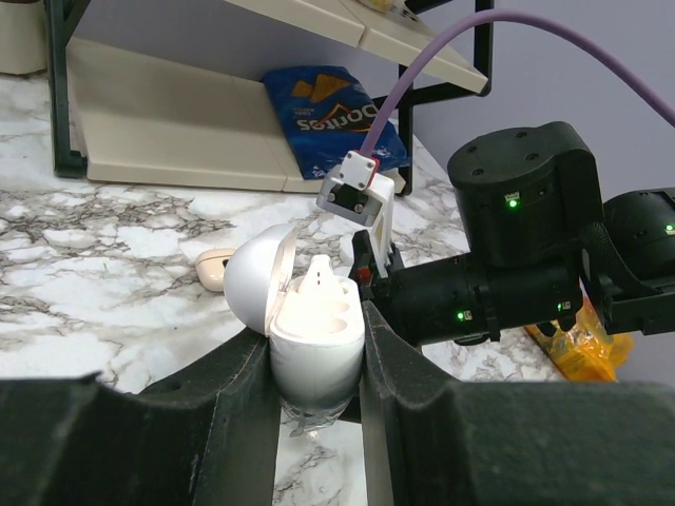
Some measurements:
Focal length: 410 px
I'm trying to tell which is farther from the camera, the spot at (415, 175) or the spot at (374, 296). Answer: It's the spot at (415, 175).
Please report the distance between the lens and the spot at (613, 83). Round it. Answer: Depth: 69 cm.
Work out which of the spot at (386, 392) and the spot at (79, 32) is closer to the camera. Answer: The spot at (386, 392) is closer to the camera.
